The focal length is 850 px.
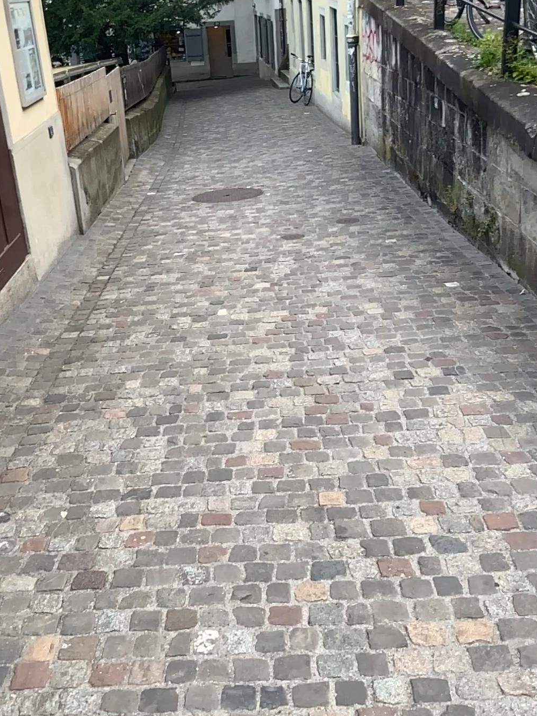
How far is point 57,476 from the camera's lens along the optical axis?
10.4 feet

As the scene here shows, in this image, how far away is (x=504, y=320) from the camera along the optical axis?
14.2ft

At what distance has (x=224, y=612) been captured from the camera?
2388 millimetres

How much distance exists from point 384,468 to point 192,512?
27.7 inches

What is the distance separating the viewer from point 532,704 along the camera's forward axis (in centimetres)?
203

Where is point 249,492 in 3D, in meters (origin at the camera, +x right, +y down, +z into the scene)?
(-0.07, 0.46, 2.98)

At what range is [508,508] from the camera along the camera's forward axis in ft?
9.13

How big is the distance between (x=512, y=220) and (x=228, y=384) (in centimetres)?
192

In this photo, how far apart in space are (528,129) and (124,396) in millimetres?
2445

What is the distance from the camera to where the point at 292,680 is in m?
2.14

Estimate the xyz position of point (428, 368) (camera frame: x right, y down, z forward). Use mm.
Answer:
(715, 45, 3872)

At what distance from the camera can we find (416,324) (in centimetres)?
438

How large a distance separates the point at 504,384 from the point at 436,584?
1.43 meters

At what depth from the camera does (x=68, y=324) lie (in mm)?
4856

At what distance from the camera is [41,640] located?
2.32 m

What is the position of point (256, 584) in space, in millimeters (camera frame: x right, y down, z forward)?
(-35, 645, 2497)
